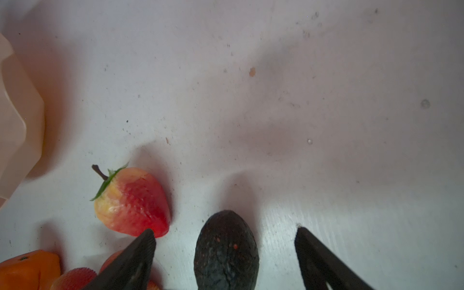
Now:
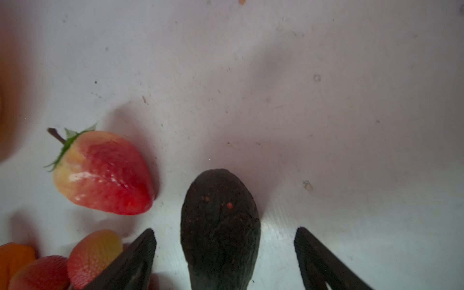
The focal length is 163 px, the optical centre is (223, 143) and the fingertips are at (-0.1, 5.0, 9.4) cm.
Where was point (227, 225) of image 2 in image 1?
[232, 262]
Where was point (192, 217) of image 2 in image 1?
[206, 253]
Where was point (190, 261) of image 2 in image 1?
[201, 286]
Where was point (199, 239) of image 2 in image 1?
[210, 270]
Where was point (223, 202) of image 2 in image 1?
[230, 243]
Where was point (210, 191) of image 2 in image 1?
[221, 233]
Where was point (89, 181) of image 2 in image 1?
[124, 213]
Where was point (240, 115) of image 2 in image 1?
[246, 163]
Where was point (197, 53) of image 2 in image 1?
[213, 109]
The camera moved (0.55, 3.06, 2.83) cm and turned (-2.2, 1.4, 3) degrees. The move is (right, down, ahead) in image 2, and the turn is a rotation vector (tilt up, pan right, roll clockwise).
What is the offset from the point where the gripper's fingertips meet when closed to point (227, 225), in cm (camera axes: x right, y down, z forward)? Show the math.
Same point in image 1: (232, 262)
Lens distortion: small, but non-square pixels can throw off triangulation
Depth ≈ 8.9 cm
Right of the camera ≈ 0.2 cm
Down from the camera ≈ 4.2 cm
From the fingertips = (right, down, depth) - fingertips = (0.2, 4.2, 8.9) - (-0.1, 5.0, 9.4) = (0.3, -0.8, -0.5) cm
Is that point where the fingertips would close? maybe
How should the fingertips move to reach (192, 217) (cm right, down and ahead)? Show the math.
Same point in image 1: (206, 253)
Lens distortion: small, but non-square pixels can throw off triangulation
Depth ≈ 9.5 cm
Right of the camera ≈ -1.8 cm
Down from the camera ≈ 4.0 cm
From the fingertips = (right, down, depth) - fingertips = (-1.8, 4.0, 9.5) - (-0.1, 5.0, 9.4) = (-1.7, -1.0, 0.1) cm
Is that point where the fingertips would close? maybe
